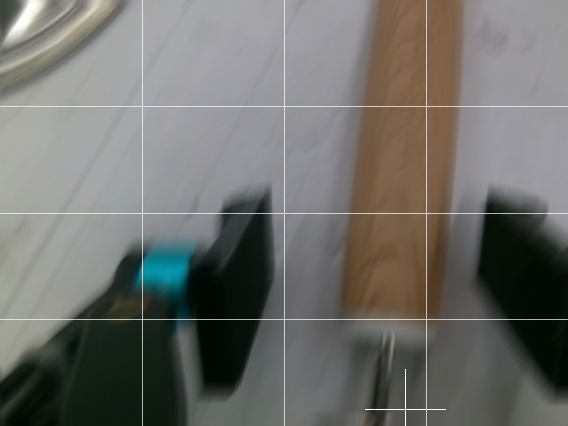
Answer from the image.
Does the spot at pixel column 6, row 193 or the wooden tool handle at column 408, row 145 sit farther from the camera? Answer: The spot at pixel column 6, row 193
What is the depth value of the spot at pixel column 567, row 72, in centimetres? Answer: 11.1 cm
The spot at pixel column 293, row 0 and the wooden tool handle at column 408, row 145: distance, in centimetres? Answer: 6.3 cm
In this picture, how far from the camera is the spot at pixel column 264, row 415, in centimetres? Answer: 10.3 cm
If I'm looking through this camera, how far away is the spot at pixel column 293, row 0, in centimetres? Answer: 12.6 cm
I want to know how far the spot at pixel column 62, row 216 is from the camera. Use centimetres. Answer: 12.0 cm
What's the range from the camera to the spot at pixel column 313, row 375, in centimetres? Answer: 10.3 cm
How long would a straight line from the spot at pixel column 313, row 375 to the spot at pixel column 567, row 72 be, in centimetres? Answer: 10.7 cm
